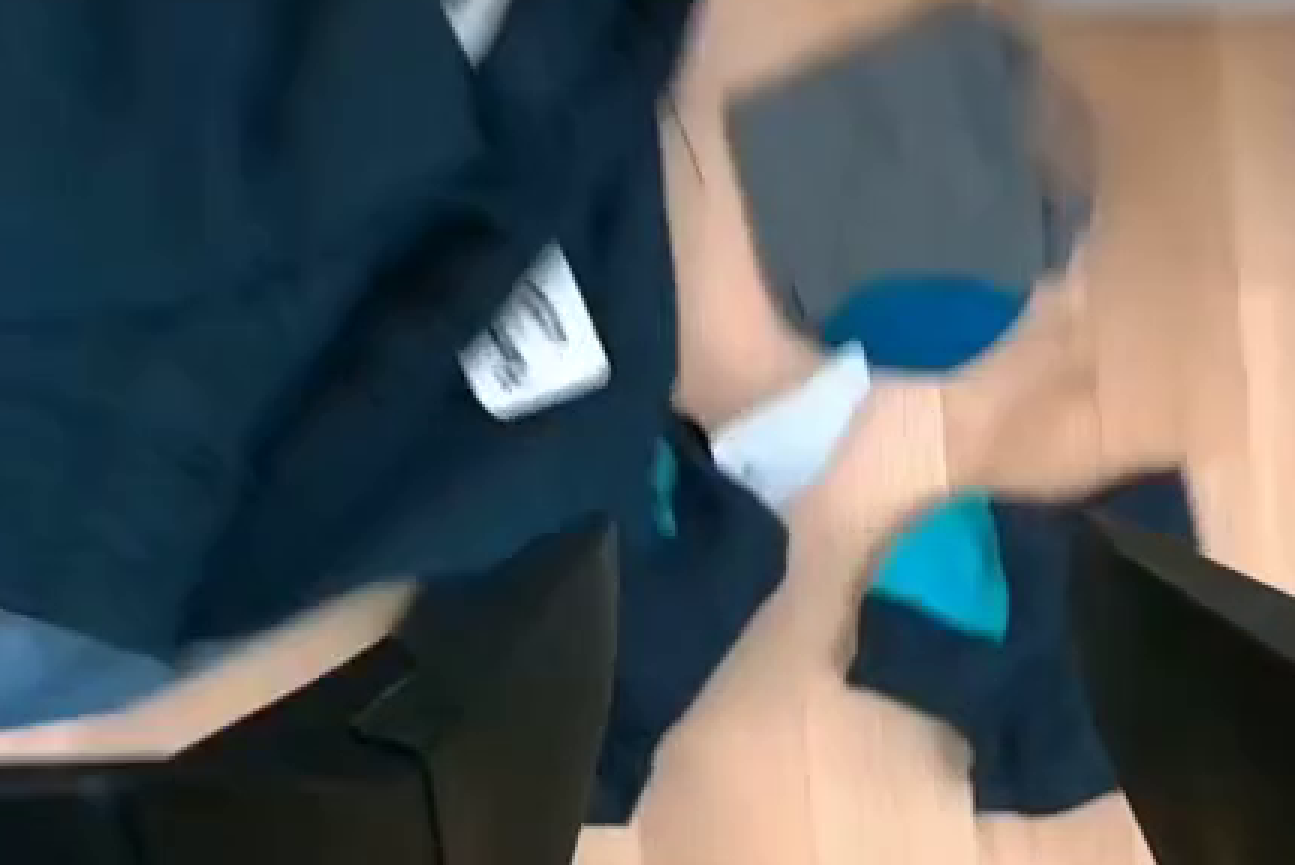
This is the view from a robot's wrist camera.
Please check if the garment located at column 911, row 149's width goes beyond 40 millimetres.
yep
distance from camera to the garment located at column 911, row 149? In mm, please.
289
